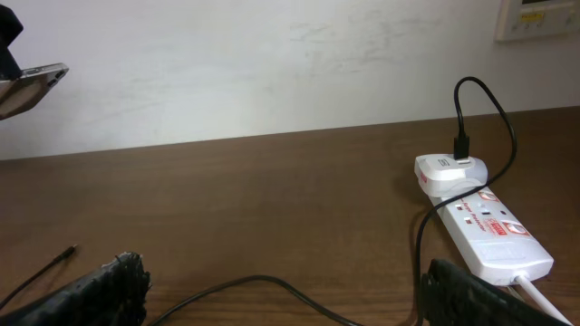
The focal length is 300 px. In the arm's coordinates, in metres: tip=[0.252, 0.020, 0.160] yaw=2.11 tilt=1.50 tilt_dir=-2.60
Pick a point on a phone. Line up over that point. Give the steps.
Phone: pixel (23, 91)
Where the gripper would land: below the picture
Offset right in the picture: about -0.231 m
Offset up in the picture: about 0.190 m
Picture right, in the arm's axes = (cos(yaw), sin(yaw)) = (cos(2.11), sin(2.11)) = (-0.513, 0.858)
Picture up, in the arm's axes = (-sin(yaw), cos(yaw)) = (-0.858, -0.513)
Move = offset right * picture right + offset up * picture up = -0.231 * (-0.513, 0.858) + 0.190 * (-0.858, -0.513) = (-0.045, -0.296) m
Goal = tip + move = (0.252, 0.020) + (-0.045, -0.296) = (0.207, -0.276) m
Length of the move = sqrt((-0.045)^2 + (-0.296)^2) = 0.299 m
Lined up to begin with (within 0.02 m)? 0.299 >= 0.02, so no
